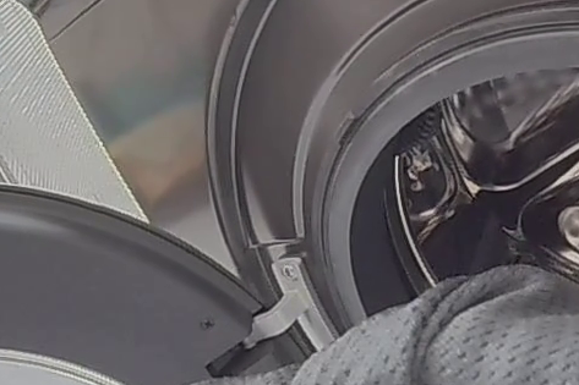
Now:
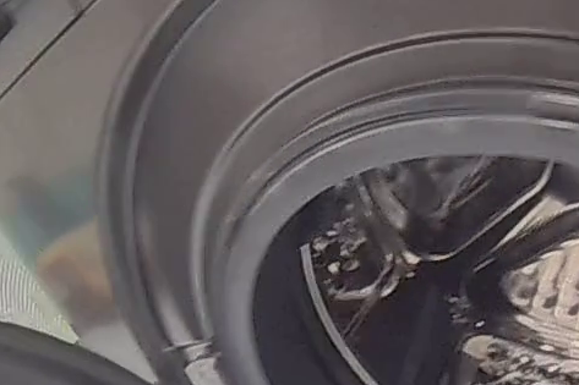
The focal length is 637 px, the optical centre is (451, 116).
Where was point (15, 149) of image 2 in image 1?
[121, 39]
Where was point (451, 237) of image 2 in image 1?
[514, 170]
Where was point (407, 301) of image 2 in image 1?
[467, 227]
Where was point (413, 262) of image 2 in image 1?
[474, 190]
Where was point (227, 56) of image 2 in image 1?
out of view
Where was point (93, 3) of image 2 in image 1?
out of view
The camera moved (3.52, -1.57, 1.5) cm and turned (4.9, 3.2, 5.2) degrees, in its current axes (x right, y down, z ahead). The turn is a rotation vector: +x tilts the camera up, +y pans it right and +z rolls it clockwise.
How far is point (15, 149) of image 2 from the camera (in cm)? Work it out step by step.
In image 1: (121, 39)
Lens distortion: too large to triangulate
Depth ≈ 31.0 cm
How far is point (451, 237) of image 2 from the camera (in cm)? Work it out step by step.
In image 1: (514, 170)
Lens distortion: small
Corrected for the turn = (514, 170) rotated by (-4.9, -3.2, -5.2) degrees = (486, 221)
Parallax in x = 486 - 451 = 35 px
Pixels from centre = 486 - 451 = 35 px
Depth = (focal length × move right - pixels from centre × move ahead) / parallax = (637 × 3.52 - 35 × 1.5) / 35 = (2242.24 - 52.5) / 35 = 2189.74 / 35 = 62.6 cm
